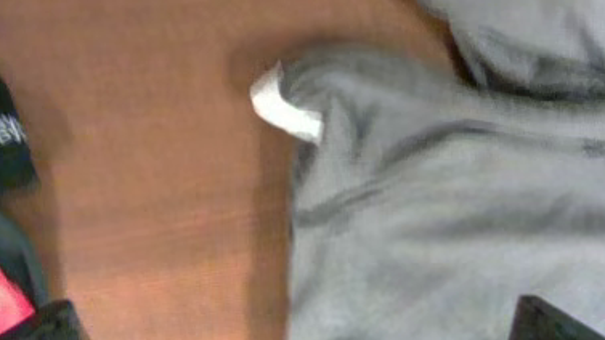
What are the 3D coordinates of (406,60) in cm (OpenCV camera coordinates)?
(7.2, -7.7, 35.9)

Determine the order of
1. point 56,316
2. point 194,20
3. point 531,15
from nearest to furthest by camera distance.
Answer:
point 56,316
point 194,20
point 531,15

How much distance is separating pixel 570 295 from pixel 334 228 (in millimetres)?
181

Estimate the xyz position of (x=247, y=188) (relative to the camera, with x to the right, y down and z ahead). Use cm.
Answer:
(-3.6, 1.2, 34.4)

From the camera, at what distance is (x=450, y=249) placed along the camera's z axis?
14.30 inches

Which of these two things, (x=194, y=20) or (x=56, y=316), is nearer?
(x=56, y=316)

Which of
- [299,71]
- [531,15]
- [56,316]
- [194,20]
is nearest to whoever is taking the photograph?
[56,316]

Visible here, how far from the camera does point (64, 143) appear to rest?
1.072 feet

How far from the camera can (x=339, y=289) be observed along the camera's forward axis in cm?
35.2

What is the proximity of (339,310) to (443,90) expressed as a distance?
15.9cm

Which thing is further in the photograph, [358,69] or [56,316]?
[358,69]

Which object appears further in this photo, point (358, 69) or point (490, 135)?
point (490, 135)

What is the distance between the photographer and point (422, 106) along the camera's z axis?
322mm

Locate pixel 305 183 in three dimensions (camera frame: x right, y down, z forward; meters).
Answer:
(0.002, 0.008, 0.327)

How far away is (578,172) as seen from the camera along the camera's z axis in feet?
1.24

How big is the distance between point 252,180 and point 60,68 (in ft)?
0.47

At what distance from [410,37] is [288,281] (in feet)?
0.61

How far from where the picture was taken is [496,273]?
1.207 ft

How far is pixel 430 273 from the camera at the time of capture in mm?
361

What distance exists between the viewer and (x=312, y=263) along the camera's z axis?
0.34 m

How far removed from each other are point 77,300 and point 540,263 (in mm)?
312

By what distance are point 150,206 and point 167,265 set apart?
40 mm

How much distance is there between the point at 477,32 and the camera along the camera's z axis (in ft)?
1.19
